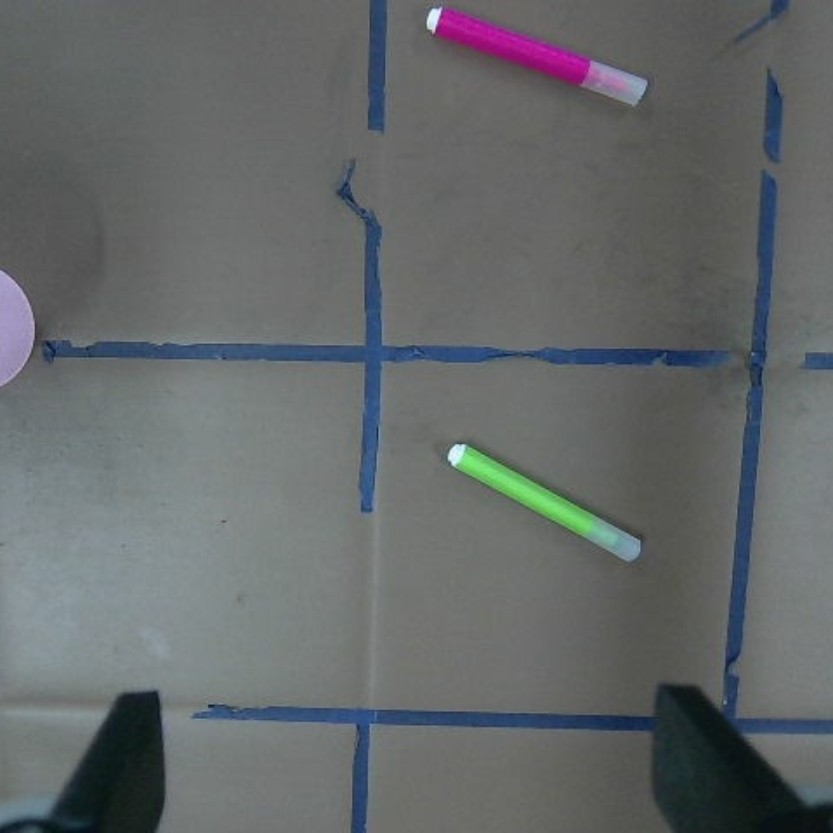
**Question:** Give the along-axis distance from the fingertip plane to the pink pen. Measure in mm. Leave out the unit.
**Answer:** 330

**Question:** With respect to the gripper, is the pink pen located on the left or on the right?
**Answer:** right

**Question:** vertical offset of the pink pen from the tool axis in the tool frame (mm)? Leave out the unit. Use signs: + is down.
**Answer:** -257

